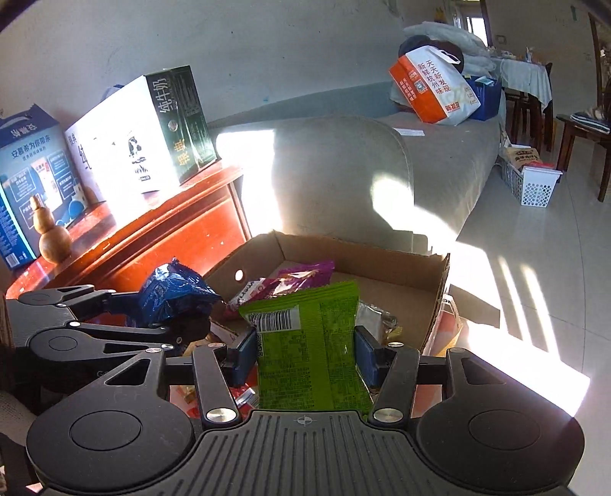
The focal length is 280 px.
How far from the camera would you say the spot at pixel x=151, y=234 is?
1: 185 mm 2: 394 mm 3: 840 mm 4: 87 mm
2

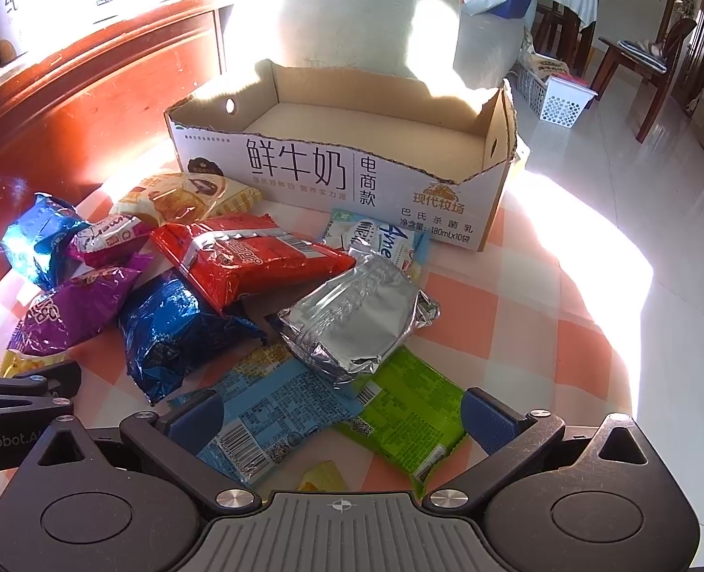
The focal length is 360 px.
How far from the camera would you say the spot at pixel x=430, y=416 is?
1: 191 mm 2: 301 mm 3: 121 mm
1

